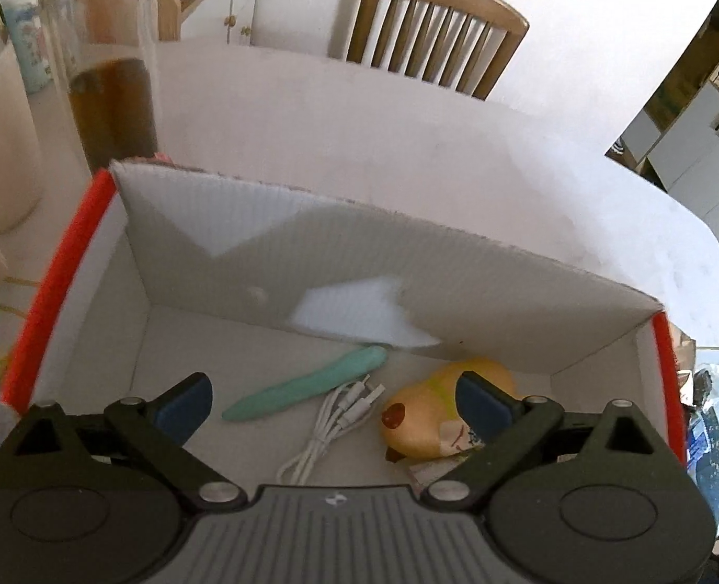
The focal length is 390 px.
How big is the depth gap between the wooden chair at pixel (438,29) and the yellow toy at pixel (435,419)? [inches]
25.7

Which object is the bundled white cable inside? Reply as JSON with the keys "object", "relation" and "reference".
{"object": "bundled white cable", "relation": "in", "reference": "cardboard box"}

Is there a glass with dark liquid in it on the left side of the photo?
Yes, there is a clear glass holding a dark liquid on the left.

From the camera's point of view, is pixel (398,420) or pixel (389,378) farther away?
pixel (389,378)

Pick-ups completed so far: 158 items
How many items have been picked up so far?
158 items

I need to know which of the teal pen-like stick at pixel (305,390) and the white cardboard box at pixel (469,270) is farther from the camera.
teal pen-like stick

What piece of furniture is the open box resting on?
A white table

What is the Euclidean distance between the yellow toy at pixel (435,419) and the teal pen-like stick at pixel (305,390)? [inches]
2.7

